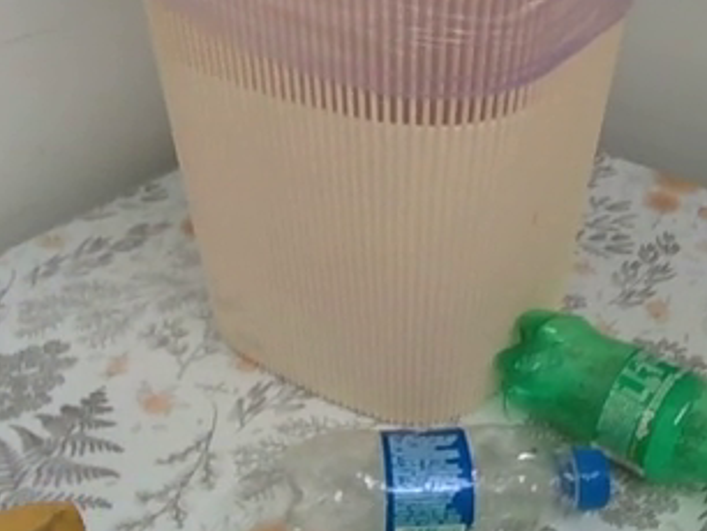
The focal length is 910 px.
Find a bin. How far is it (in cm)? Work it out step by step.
Pixel: (387, 229)
Edge pixels: (155, 57), (597, 134)
Size in the image = sqrt((597 - 155)**2 + (134 - 57)**2) = 449 px
True size ~ 23.8 cm
Distance = focal length * true size / size in the image = 910 * 23.8 / 449 = 48.2 cm
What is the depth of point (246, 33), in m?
0.411
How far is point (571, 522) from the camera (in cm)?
46.5
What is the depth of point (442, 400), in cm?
50.8
